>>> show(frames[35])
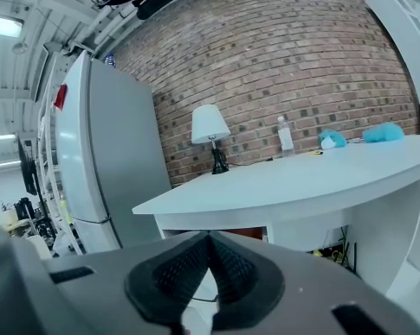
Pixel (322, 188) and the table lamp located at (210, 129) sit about 50.6 centimetres from each other.
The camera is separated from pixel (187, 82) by 81.4 centimetres.
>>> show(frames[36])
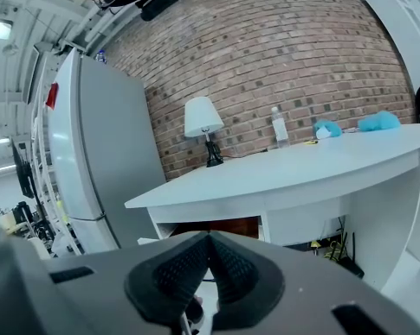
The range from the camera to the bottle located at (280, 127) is 60.7 centimetres.
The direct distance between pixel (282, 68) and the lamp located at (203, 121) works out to 56.6 centimetres.
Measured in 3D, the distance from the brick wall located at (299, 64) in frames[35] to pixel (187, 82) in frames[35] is 72.3 centimetres.
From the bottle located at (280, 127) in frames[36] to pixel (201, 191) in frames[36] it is 57.1 centimetres.
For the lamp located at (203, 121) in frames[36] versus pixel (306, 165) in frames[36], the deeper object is the lamp located at (203, 121) in frames[36].
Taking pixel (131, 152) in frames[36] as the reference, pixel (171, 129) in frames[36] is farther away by 22.2 centimetres.
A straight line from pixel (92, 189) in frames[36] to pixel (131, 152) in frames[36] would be 29.0 centimetres long.
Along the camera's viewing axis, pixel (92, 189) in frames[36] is 41.8 centimetres out.
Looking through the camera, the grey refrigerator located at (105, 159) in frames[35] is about 49.1 centimetres away.
